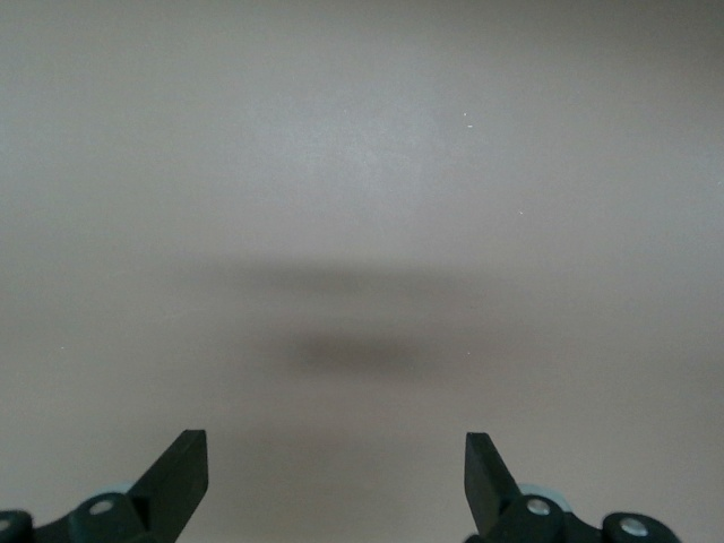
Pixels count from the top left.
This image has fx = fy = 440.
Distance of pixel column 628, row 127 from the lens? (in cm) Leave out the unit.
43.8
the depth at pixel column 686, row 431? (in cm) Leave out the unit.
48.8
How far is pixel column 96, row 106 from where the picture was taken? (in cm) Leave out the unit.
43.0
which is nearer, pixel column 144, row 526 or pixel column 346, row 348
pixel column 144, row 526
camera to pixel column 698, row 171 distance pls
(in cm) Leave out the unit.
44.6
